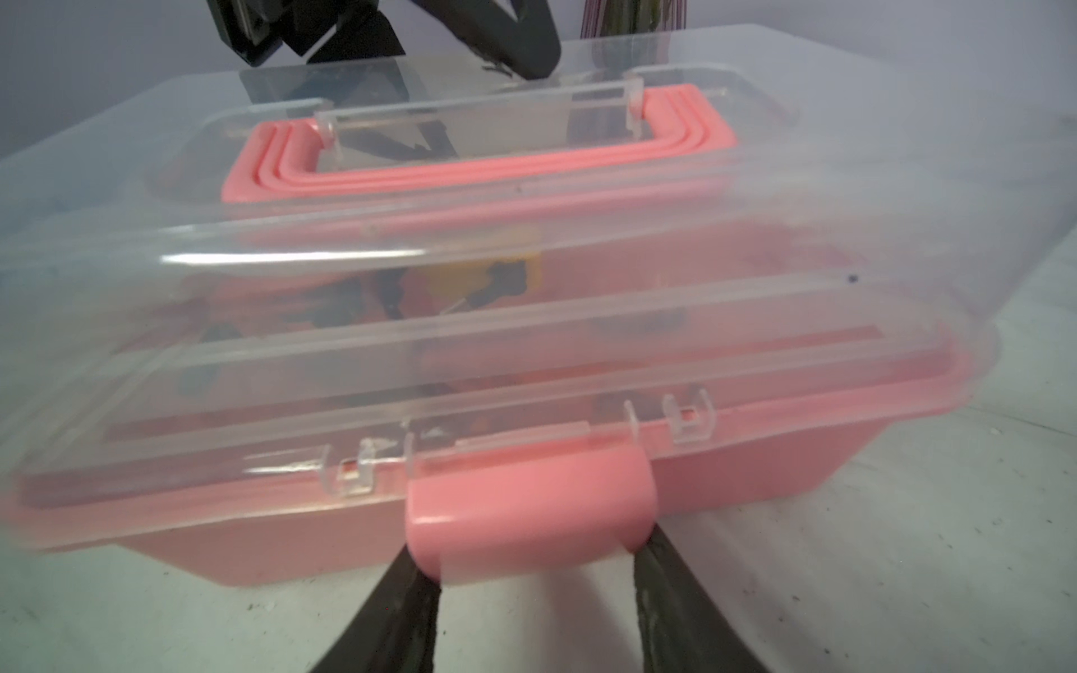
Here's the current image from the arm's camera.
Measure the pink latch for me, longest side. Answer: approximately 5.0 cm
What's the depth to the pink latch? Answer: approximately 7.4 cm
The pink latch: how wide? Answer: approximately 2.4 cm
